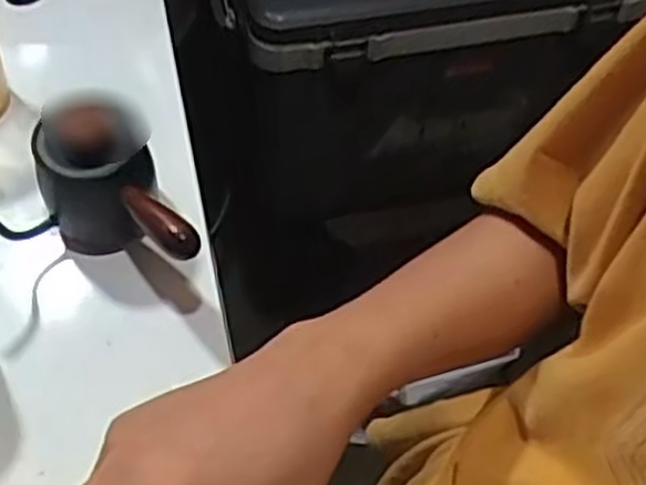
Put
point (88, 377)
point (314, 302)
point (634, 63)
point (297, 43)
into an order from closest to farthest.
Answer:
point (634, 63) → point (88, 377) → point (297, 43) → point (314, 302)

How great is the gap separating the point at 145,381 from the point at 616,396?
326mm

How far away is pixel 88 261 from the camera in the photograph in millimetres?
584

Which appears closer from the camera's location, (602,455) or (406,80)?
(602,455)

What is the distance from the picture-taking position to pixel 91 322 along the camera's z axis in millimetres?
553

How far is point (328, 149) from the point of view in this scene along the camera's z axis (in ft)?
3.377

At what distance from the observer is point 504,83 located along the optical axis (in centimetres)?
103.9

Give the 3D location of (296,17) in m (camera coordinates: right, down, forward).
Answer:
(-0.028, -0.231, 0.866)

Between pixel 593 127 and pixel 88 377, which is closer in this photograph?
pixel 593 127

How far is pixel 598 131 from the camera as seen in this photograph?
0.379 meters

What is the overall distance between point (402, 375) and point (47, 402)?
0.921 feet

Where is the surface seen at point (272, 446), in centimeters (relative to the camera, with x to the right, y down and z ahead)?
(-1.8, 7.2, 28.8)

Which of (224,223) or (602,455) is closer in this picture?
(602,455)

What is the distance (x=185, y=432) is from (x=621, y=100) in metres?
0.231

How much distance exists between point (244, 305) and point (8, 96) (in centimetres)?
62.5

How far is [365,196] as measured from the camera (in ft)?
3.746

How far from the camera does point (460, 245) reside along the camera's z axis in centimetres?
42.6

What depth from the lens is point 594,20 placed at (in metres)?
0.958

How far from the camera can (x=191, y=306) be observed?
0.565m

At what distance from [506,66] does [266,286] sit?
453 millimetres

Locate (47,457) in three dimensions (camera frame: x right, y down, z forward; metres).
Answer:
(-0.174, 0.136, 0.507)

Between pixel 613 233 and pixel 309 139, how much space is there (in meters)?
0.675

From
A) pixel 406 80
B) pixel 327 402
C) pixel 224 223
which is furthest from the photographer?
pixel 224 223
